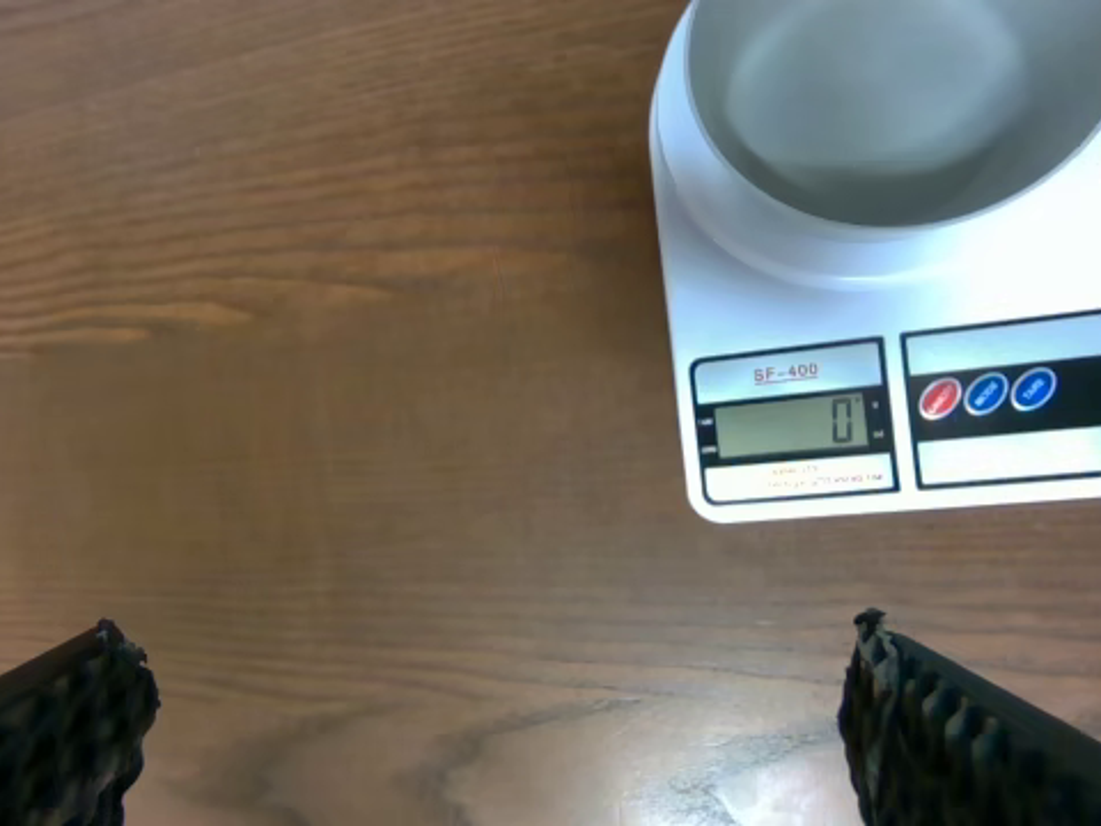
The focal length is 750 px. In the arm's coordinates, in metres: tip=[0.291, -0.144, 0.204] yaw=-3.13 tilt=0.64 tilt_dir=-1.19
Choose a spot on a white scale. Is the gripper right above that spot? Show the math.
White scale: pixel (723, 299)
Going straight down, the gripper lands at: (630, 568)
Gap right in the picture: about 0.037 m
Gap up in the picture: about 0.102 m
Picture right, in the arm's axes = (cos(yaw), sin(yaw)) = (cos(-3.13), sin(-3.13)) = (-1.000, -0.012)
Picture up, in the arm's axes = (-sin(yaw), cos(yaw)) = (0.012, -1.000)
Move = gap right * picture right + gap up * picture up = 0.037 * (-1.000, -0.012) + 0.102 * (0.012, -1.000) = (-0.036, -0.102) m
New position = tip + move = (0.291, -0.144) + (-0.036, -0.102) = (0.255, -0.246) m
Distance to move = sqrt((-0.036)^2 + (-0.102)^2) = 0.108 m
Lined up (within 0.02 m)? 0.108 >= 0.02, so no
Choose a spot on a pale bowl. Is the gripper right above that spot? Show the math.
Pale bowl: pixel (898, 104)
Going straight down, the gripper lands at: (630, 568)
Gap right in the picture: about 0.096 m
Gap up in the picture: about 0.161 m
Picture right, in the arm's axes = (cos(yaw), sin(yaw)) = (cos(-3.13), sin(-3.13)) = (-1.000, -0.012)
Picture up, in the arm's axes = (-sin(yaw), cos(yaw)) = (0.012, -1.000)
Move = gap right * picture right + gap up * picture up = 0.096 * (-1.000, -0.012) + 0.161 * (0.012, -1.000) = (-0.094, -0.162) m
New position = tip + move = (0.291, -0.144) + (-0.094, -0.162) = (0.197, -0.306) m
Distance to move = sqrt((-0.094)^2 + (-0.162)^2) = 0.187 m
Lined up (within 0.02 m)? 0.187 >= 0.02, so no
